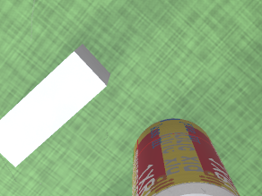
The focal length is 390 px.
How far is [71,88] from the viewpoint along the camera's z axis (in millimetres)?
264

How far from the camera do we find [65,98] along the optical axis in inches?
10.47

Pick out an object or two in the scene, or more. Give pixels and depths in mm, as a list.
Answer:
- block (48, 106): 268 mm

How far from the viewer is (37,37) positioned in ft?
0.983

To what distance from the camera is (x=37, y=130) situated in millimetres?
272

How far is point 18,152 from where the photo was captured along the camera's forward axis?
276mm

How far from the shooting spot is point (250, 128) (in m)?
0.315

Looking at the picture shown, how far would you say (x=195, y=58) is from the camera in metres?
0.302

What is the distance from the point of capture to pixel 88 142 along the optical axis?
320mm
